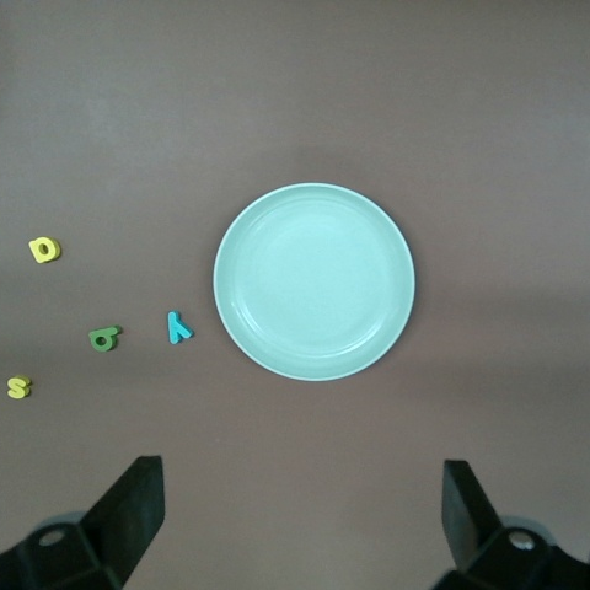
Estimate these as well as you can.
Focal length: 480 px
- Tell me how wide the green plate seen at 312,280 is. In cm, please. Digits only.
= 19.9
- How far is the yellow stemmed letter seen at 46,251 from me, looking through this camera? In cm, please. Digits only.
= 49.8
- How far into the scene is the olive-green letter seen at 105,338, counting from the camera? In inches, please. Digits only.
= 20.3
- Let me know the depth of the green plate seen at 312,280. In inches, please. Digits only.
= 19.3
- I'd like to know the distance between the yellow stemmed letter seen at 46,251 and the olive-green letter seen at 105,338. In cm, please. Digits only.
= 11.0
